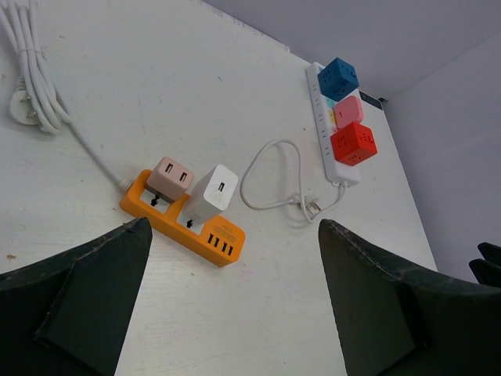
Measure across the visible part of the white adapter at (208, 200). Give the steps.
Actual size ≈ 7.7 cm
Edges: (197, 223), (226, 166)
Apparent size = sqrt((226 - 197)^2 + (223 - 166)^2) = 64 px
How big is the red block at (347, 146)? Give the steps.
Actual size ≈ 8.1 cm
Edges: (334, 154), (371, 133)
Apparent size = sqrt((371 - 334)^2 + (154 - 133)^2) = 43 px
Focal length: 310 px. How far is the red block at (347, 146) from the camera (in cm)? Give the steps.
Distance = focal length * actual size / apparent size = 310 * 8.1 / 43 = 58.4 cm
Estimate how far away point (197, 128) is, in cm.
47.6
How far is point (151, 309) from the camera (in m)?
0.340
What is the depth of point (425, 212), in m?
0.832
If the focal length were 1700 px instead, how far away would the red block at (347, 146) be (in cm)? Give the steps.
Distance = focal length * actual size / apparent size = 1700 * 8.1 / 43 = 320.2 cm
